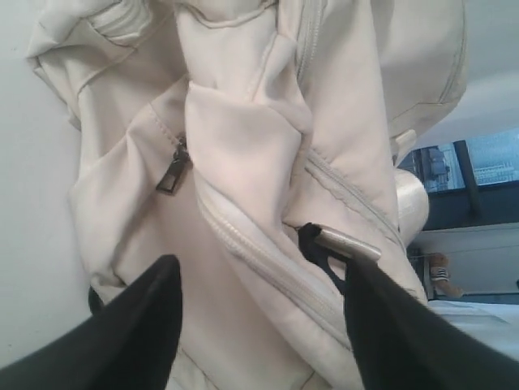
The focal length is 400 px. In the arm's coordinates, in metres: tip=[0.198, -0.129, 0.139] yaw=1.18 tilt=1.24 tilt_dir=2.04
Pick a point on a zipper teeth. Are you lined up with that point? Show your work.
Zipper teeth: at (263, 263)
Where the gripper would land if lowered vertically: (9, 307)
Gap right in the image ~ 0.019 m
Gap up in the image ~ 0.010 m
Image right, in the arm's axes = (cos(yaw), sin(yaw)) = (cos(1.18), sin(1.18)) = (0.381, 0.925)
Image up, in the arm's axes = (-sin(yaw), cos(yaw)) = (-0.925, 0.381)
Move = gap right * image right + gap up * image up = 0.019 * (0.381, 0.925) + 0.010 * (-0.925, 0.381) = (-0.002, 0.021) m
Target = tip + move = (0.198, -0.129) + (-0.002, 0.021) = (0.196, -0.108) m
Length of the move = sqrt((-0.002)**2 + 0.021**2) = 0.021 m
Lined up (within 0.02 m)? 0.021 >= 0.02, so no
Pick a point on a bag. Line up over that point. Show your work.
Bag: at (242, 122)
Where the gripper would land if lowered vertically: (9, 307)
Gap right in the image ~ -0.004 m
Gap up in the image ~ 0.055 m
Image right, in the arm's axes = (cos(yaw), sin(yaw)) = (cos(1.18), sin(1.18)) = (0.381, 0.925)
Image up, in the arm's axes = (-sin(yaw), cos(yaw)) = (-0.925, 0.381)
Move = gap right * image right + gap up * image up = -0.004 * (0.381, 0.925) + 0.055 * (-0.925, 0.381) = (-0.052, 0.017) m
Target = tip + move = (0.198, -0.129) + (-0.052, 0.017) = (0.146, -0.112) m
Length of the move = sqrt((-0.052)**2 + 0.017**2) = 0.055 m
Lined up before moving (within 0.02 m)? 0.055 >= 0.02, so no
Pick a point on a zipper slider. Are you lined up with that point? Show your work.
Zipper slider: at (173, 176)
Where the gripper would land if lowered vertically: (9, 307)
Gap right in the image ~ 0.060 m
Gap up in the image ~ 0.079 m
Image right, in the arm's axes = (cos(yaw), sin(yaw)) = (cos(1.18), sin(1.18)) = (0.381, 0.925)
Image up, in the arm's axes = (-sin(yaw), cos(yaw)) = (-0.925, 0.381)
Move = gap right * image right + gap up * image up = 0.060 * (0.381, 0.925) + 0.079 * (-0.925, 0.381) = (-0.050, 0.086) m
Target = tip + move = (0.198, -0.129) + (-0.050, 0.086) = (0.148, -0.043) m
Length of the move = sqrt((-0.050)**2 + 0.086**2) = 0.099 m
Lined up (within 0.02 m)? 0.099 >= 0.02, so no
